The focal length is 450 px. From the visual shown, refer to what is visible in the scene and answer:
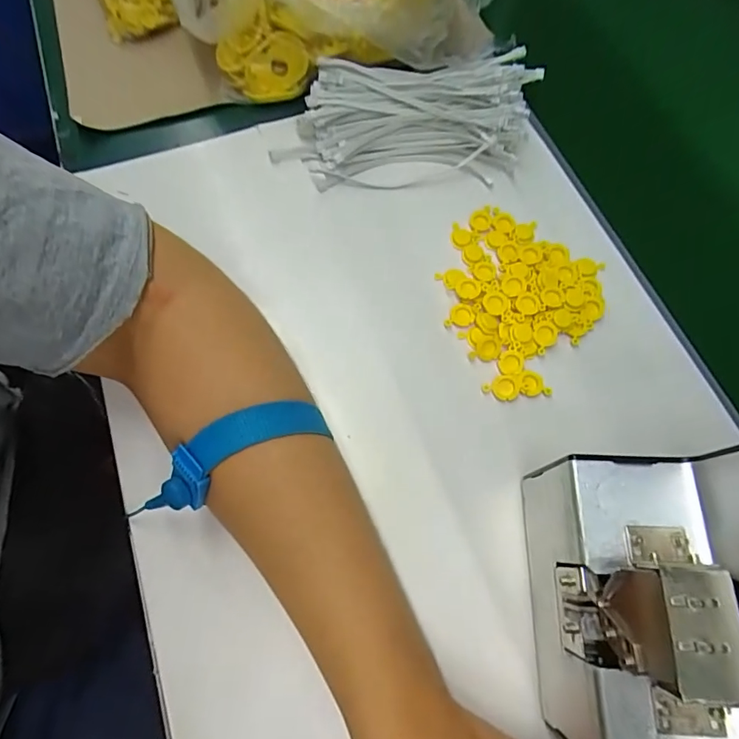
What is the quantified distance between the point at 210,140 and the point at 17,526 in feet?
1.073

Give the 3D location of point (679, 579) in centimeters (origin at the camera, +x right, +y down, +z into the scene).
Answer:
(11.6, 7.9, 16.9)

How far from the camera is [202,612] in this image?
253 millimetres

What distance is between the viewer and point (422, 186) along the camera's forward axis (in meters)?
0.363

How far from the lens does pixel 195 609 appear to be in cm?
25.3

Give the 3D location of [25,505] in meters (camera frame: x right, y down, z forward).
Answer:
(-0.244, 0.096, 0.320)

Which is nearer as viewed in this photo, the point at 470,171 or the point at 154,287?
the point at 154,287

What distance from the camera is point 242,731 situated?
9.34 inches

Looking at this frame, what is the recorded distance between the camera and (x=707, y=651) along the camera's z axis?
0.530 feet

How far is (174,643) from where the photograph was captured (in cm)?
24.8

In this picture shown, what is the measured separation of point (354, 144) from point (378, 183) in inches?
1.34

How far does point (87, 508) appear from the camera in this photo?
0.332 m

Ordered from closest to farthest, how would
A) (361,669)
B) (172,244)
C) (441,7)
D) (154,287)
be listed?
(361,669) < (154,287) < (172,244) < (441,7)

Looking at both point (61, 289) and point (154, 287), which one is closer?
point (61, 289)

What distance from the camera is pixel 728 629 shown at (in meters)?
0.163

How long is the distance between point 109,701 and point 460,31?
627 mm

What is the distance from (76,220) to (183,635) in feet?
0.727

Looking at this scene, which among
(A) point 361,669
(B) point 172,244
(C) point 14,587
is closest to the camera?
(A) point 361,669

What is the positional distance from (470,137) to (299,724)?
405 millimetres

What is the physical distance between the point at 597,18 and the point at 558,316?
19.65 inches

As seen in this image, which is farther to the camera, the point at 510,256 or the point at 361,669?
the point at 510,256

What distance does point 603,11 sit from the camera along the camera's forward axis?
1.822ft

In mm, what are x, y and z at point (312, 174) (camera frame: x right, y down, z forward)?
(-45, -154, 356)
